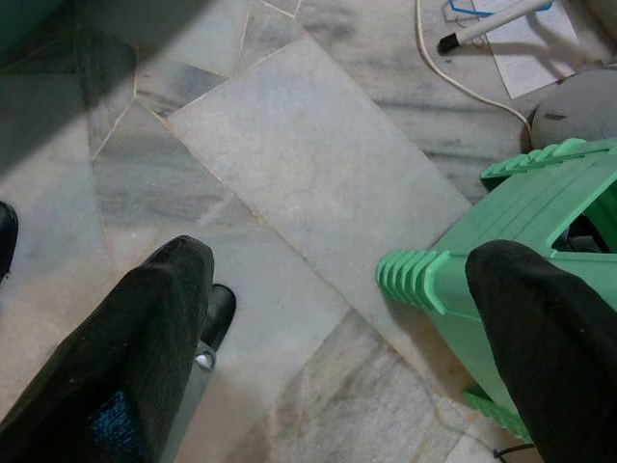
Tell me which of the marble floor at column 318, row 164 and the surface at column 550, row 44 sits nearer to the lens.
the marble floor at column 318, row 164
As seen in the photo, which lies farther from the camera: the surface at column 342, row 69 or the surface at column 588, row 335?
the surface at column 342, row 69
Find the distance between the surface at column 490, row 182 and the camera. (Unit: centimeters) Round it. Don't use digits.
seventy-three centimetres
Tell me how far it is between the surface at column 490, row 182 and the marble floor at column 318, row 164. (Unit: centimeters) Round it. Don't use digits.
thirty-three centimetres
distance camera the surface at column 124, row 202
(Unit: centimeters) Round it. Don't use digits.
sixty-one centimetres
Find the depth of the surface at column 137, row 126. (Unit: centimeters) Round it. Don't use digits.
sixty-two centimetres
